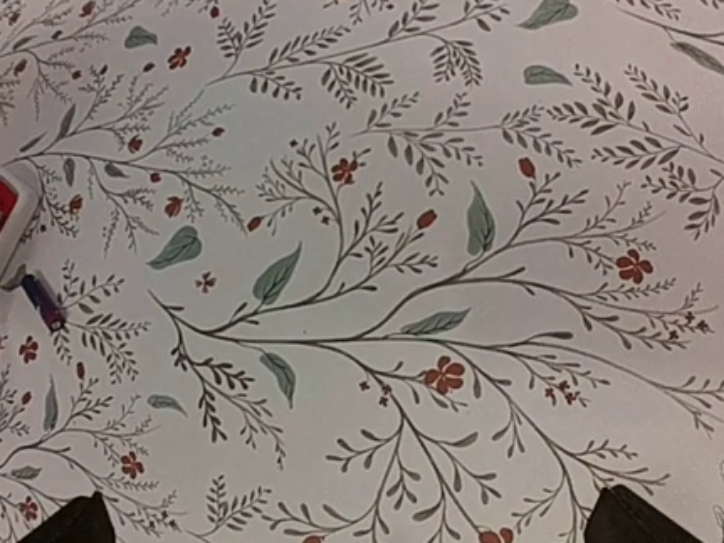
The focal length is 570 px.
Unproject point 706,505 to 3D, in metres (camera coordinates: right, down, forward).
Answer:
(0.137, 0.094, 0.188)

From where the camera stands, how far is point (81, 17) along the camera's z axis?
1.210 ft

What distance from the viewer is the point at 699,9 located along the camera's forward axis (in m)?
0.23

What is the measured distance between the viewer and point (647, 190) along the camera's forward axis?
8.84 inches

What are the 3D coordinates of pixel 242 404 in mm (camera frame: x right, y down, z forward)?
(-54, 61, 256)

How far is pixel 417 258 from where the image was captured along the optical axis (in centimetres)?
24.8

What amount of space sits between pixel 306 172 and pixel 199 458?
14.7 cm

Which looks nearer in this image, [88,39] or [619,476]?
[619,476]

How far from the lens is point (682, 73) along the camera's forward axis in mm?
230

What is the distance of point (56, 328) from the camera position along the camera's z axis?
29.7cm

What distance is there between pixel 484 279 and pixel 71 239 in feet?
0.78

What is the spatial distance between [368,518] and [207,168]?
0.19 meters

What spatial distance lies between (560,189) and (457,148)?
50mm

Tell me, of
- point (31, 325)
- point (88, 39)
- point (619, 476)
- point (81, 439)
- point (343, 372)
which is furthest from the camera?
point (88, 39)

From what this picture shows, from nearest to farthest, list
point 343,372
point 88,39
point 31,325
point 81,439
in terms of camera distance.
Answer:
point 343,372 < point 81,439 < point 31,325 < point 88,39

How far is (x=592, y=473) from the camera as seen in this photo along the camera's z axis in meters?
0.21

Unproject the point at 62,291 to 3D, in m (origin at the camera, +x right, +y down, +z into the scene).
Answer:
(-0.174, 0.014, 0.305)

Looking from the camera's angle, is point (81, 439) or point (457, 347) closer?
point (457, 347)

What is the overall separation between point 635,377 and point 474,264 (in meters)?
0.08

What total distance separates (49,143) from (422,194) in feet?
0.85

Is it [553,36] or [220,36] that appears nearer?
[553,36]

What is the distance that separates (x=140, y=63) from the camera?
33.2 centimetres

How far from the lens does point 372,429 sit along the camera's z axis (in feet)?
0.77
